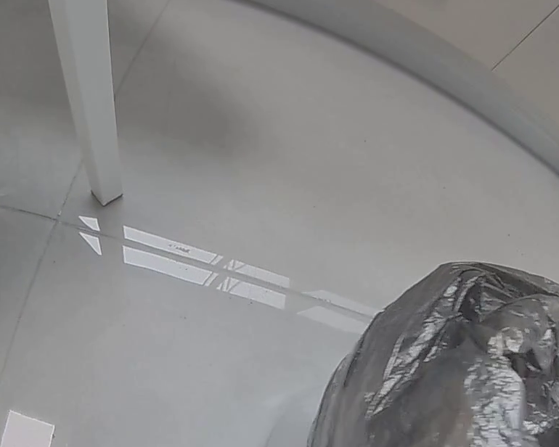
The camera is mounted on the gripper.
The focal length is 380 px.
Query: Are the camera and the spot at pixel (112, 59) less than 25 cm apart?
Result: Nope
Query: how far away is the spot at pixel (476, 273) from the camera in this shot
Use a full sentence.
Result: The estimated depth of the spot at pixel (476, 273) from the camera is 16.0 cm.
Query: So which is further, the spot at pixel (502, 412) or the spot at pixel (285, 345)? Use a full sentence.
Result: Of the spot at pixel (502, 412) and the spot at pixel (285, 345), the one with the larger depth is the spot at pixel (285, 345).
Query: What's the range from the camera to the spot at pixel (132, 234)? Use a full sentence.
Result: The distance between the lens and the spot at pixel (132, 234) is 36.3 cm.
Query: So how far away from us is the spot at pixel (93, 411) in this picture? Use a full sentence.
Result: From the viewpoint of this photo, the spot at pixel (93, 411) is 27.4 cm away.
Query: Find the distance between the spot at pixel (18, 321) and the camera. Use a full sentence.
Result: The spot at pixel (18, 321) appears at a camera distance of 28.5 cm.
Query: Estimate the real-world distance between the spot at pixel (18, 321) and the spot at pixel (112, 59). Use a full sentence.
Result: As the crow flies, the spot at pixel (18, 321) to the spot at pixel (112, 59) is 35.5 cm.
